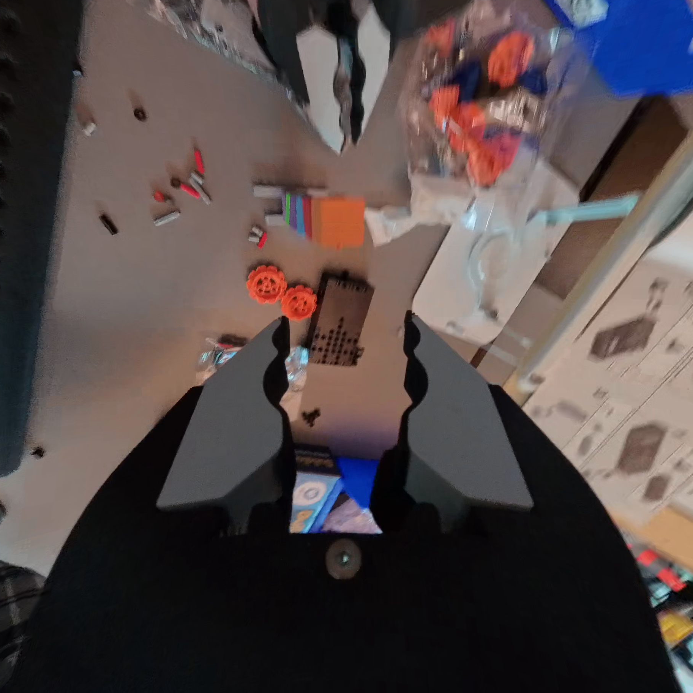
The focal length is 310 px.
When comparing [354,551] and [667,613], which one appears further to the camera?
[667,613]

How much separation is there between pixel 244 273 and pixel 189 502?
11.28 inches

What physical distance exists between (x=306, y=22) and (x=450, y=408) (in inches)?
8.71

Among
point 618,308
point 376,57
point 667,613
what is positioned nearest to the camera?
point 376,57

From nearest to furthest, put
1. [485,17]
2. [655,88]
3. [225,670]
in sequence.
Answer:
1. [225,670]
2. [485,17]
3. [655,88]

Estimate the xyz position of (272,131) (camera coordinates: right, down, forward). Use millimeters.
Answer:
(-65, -189, 269)

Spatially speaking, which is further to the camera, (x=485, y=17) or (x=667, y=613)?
(x=667, y=613)

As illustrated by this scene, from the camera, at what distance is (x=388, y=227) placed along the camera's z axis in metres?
0.33

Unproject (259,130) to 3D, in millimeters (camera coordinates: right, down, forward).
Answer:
(-75, -187, 266)

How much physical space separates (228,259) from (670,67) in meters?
0.46

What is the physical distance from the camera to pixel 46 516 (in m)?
0.37

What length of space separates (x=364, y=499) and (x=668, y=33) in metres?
0.54

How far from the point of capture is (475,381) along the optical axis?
0.306ft

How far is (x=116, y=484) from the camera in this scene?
0.210ft

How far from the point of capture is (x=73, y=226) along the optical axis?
0.26 m

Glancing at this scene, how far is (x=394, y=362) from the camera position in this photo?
0.43m

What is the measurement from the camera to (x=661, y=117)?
0.38 metres

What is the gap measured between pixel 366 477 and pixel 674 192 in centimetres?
42.9

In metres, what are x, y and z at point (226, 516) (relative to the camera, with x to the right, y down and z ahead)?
(-0.025, 0.035, 0.063)

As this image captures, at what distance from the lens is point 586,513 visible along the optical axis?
6.0cm

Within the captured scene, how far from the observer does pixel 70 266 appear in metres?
0.27

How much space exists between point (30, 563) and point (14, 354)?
12.79 inches

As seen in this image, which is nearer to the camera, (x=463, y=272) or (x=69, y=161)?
(x=69, y=161)
